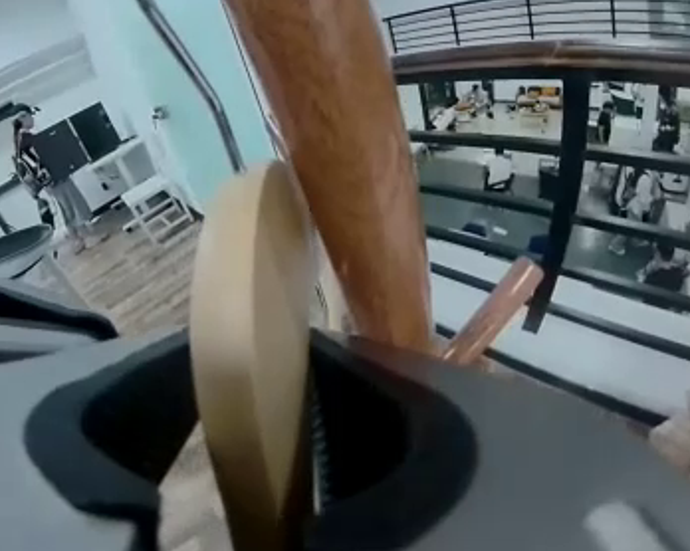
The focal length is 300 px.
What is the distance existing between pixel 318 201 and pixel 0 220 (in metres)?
4.18

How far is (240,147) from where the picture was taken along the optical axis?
97.3 cm

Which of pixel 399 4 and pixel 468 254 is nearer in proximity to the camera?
pixel 468 254

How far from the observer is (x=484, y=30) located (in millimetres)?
4796

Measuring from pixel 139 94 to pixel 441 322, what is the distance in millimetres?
1960

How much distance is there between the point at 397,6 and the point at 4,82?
7.39 metres

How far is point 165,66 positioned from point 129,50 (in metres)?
0.48

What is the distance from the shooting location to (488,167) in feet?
19.39

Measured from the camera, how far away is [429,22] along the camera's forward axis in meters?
5.14

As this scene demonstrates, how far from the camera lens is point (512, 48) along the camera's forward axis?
1.850ft

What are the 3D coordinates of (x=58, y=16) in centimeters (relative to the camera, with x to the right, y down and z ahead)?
(-281.3, -251.9, 133.1)

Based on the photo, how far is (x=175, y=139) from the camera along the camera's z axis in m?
1.30

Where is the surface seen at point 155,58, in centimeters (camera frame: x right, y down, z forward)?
(-80.3, -94.2, 90.3)

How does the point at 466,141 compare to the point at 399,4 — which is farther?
the point at 399,4

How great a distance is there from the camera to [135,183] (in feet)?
7.54

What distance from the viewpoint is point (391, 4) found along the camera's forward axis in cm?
514.0

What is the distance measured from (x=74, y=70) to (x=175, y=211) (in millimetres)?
2033

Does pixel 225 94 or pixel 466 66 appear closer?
pixel 466 66

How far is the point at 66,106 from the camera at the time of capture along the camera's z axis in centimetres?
191.5

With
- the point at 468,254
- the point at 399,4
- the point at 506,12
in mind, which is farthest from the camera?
the point at 399,4

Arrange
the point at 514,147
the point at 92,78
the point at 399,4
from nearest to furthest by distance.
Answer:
the point at 514,147
the point at 92,78
the point at 399,4

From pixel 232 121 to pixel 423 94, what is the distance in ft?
27.59

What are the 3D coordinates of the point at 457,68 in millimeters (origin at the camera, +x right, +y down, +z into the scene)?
(316, -485, 652)
